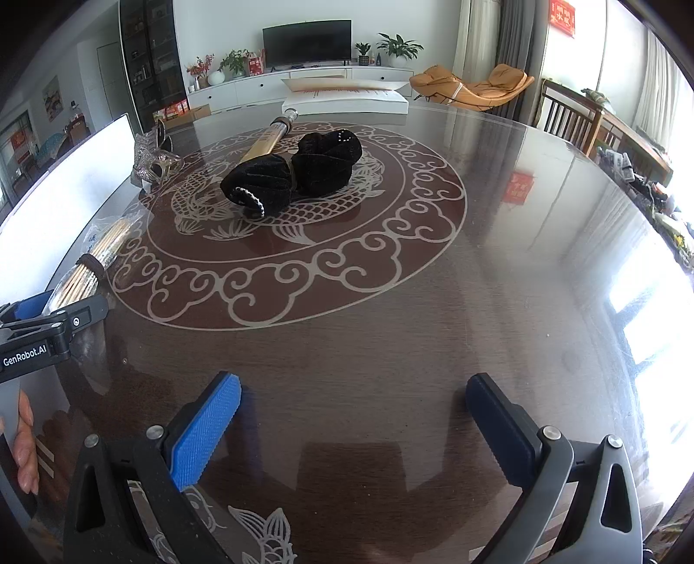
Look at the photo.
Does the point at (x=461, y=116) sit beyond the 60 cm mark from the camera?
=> nope
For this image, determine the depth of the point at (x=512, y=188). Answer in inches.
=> approx. 9 in
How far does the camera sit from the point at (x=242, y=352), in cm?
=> approx. 13 cm
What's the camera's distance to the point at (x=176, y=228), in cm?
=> approx. 19 cm
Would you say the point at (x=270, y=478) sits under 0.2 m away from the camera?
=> yep
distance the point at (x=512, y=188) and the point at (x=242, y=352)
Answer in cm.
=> approx. 29 cm
